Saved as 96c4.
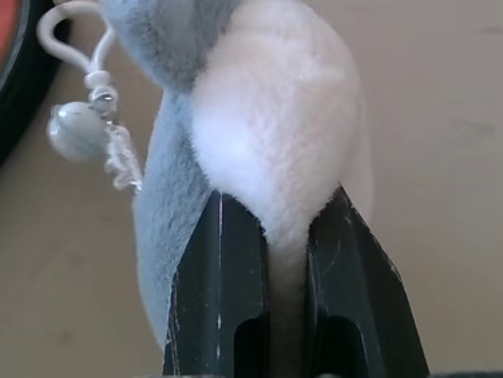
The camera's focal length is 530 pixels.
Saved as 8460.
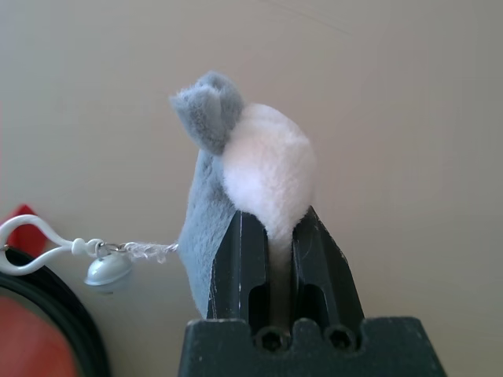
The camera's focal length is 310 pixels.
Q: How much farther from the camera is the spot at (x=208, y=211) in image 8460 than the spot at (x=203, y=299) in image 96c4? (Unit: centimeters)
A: 3.3
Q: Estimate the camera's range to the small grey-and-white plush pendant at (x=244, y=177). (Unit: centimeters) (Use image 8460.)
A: 10.3
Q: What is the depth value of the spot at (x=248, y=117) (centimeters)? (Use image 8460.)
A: 11.5
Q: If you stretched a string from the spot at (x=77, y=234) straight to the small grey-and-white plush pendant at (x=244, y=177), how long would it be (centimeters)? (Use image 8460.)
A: 10.5
